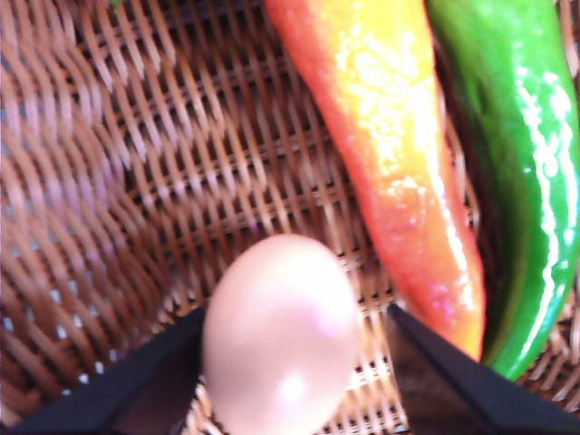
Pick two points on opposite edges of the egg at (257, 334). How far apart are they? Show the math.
Actual span ≈ 4.0 cm
Edge pixels: (203, 334), (357, 334)
Span in pixels = 357 - 203 = 154 px
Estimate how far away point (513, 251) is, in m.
0.13
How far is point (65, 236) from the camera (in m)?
0.10
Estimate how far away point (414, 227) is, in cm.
11.5
